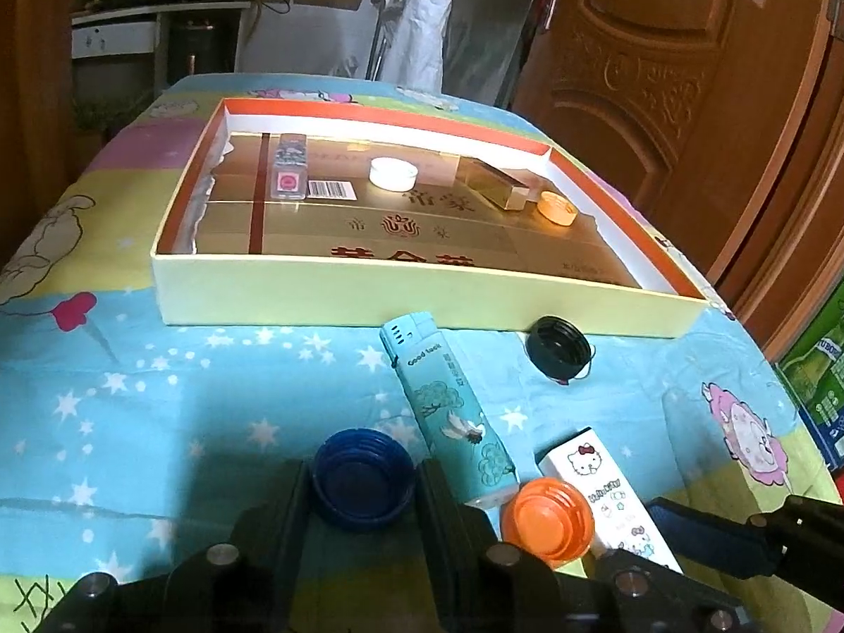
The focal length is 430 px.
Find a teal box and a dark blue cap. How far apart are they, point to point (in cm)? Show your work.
Teal box: pixel (448, 411), depth ≈ 14.4 cm
Dark blue cap: pixel (363, 485), depth ≈ 12.6 cm
Offset across the image ≈ 3.5 cm
Depth offset = 14.4 - 12.6 = 1.8 cm
Total distance = sqrt(offset across the image^2 + depth offset^2) = sqrt(3.5^2 + 1.8^2) = 3.9 cm
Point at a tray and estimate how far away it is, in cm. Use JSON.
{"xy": [405, 298], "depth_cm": 16.8}
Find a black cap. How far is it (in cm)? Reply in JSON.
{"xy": [558, 349], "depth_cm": 17.8}
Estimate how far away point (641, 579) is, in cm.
6.3
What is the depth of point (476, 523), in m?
0.089
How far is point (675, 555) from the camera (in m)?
0.123
